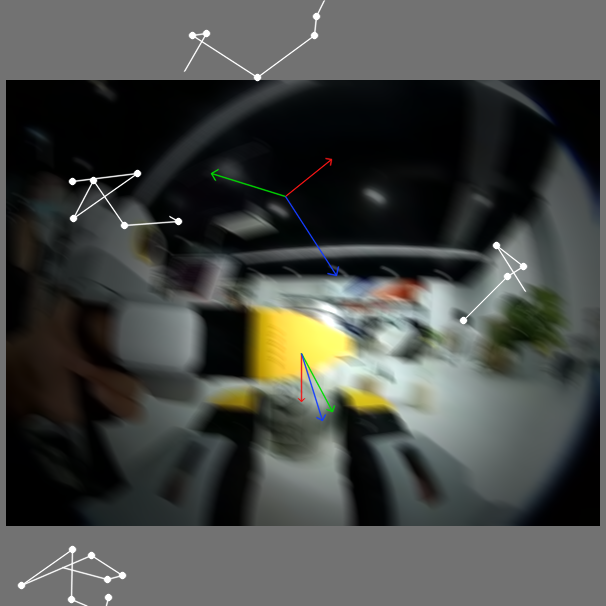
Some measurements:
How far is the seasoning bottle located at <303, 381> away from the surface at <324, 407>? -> Approximately 1.9 cm.
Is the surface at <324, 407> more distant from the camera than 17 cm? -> no
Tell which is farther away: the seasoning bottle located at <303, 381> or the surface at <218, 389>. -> The surface at <218, 389> is the farther one.
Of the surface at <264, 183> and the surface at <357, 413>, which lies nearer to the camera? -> That would be the surface at <357, 413>.
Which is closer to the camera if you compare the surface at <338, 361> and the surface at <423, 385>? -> Looks like the surface at <338, 361>.
